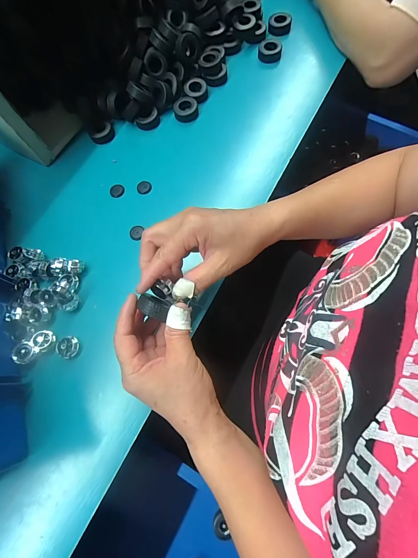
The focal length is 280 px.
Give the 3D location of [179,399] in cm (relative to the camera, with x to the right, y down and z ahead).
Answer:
(-2.5, 10.2, 23.5)

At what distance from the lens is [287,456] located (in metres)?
0.19

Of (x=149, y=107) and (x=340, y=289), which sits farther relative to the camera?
(x=149, y=107)

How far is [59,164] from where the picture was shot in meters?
0.46

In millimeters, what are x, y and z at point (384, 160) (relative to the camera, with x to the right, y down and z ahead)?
(199, -135, 315)

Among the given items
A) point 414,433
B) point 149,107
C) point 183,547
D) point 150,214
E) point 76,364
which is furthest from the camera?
point 183,547

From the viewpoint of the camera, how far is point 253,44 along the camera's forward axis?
0.50 metres

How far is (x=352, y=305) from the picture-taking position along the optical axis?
20.7 cm

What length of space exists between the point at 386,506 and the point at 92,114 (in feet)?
1.92

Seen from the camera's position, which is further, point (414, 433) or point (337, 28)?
point (337, 28)

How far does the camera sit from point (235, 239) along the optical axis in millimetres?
257

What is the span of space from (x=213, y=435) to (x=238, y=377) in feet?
0.90

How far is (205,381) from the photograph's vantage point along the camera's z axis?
0.25 metres

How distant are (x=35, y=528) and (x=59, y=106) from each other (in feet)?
1.93

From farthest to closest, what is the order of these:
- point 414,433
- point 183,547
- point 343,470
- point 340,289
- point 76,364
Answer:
point 183,547 → point 76,364 → point 340,289 → point 343,470 → point 414,433

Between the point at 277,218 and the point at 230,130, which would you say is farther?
the point at 230,130

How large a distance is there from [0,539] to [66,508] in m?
0.07

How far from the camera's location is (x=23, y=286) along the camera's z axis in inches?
14.34

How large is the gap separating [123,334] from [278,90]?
0.46 meters

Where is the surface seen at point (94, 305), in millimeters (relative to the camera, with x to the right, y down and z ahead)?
(-150, 34, 364)

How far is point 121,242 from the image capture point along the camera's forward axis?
1.271ft

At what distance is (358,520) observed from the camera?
0.14m

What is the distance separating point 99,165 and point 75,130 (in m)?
0.10
